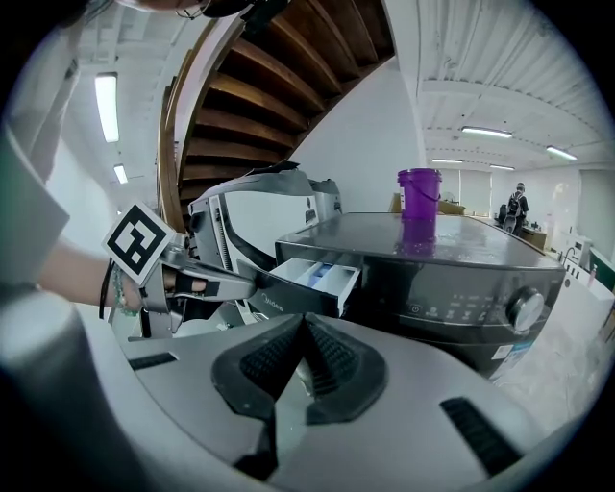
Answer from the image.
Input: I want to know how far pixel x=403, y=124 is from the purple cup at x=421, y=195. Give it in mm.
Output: 1338 mm
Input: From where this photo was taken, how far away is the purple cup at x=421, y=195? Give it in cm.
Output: 41.2 cm
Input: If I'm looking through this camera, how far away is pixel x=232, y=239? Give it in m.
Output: 0.595 m
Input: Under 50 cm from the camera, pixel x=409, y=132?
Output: no
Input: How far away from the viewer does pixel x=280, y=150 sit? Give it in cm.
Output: 167.5 cm
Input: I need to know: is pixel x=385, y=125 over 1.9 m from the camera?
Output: no
